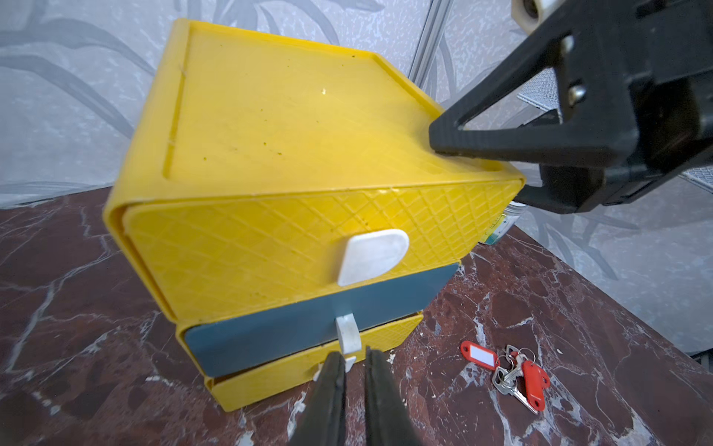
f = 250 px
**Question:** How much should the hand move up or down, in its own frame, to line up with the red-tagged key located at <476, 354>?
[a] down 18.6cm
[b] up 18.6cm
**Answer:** [a]

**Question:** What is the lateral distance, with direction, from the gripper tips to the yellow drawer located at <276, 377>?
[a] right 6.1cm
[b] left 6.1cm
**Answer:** [b]

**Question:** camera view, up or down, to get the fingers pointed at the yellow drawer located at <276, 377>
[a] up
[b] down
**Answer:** [b]

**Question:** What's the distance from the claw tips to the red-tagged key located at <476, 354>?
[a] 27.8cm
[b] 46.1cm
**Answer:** [a]

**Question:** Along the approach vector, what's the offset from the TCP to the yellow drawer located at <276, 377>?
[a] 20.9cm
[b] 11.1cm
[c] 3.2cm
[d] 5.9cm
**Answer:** [d]

